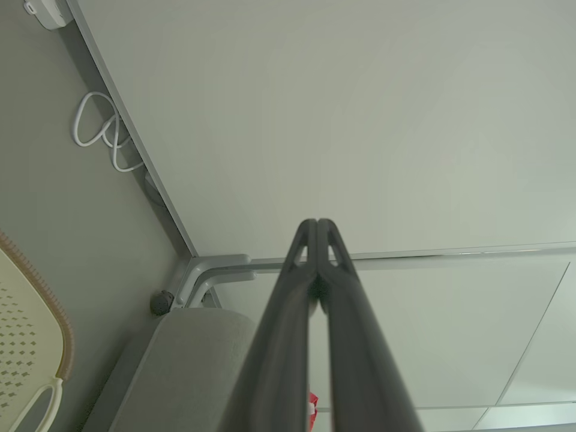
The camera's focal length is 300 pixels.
Give the depth of pixel column 116, row 224 relative to the camera. Use centimeters. Answer in JSON.

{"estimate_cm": 74.7}

Where along the depth axis is pixel column 14, row 114, counting from the camera (centimeters)? Answer in JSON.

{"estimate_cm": 53.6}

What's the distance to pixel column 251, row 62 from the camera position (centimeters)? Answer in JSON.

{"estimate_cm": 58.5}

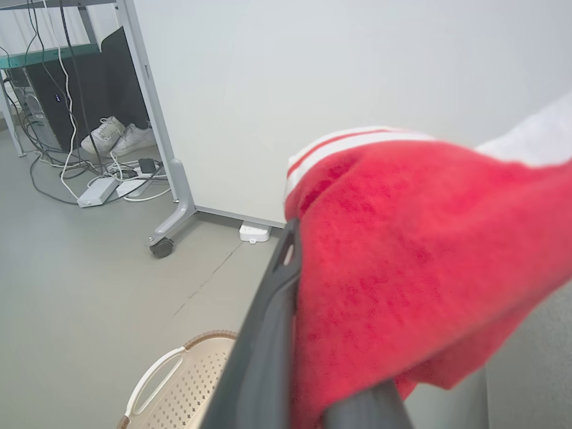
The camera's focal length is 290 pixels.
Give the depth of pixel column 37, row 389 relative to the camera. Use centimeters. Answer in JSON.

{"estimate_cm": 61.1}

Where along the depth axis is pixel column 90, row 76, counting from the camera (centimeters)? Answer in JSON.

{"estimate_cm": 154.8}

What's the distance to pixel column 71, row 373 from the camera position (centimeters)? Answer in JSON.

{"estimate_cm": 63.6}

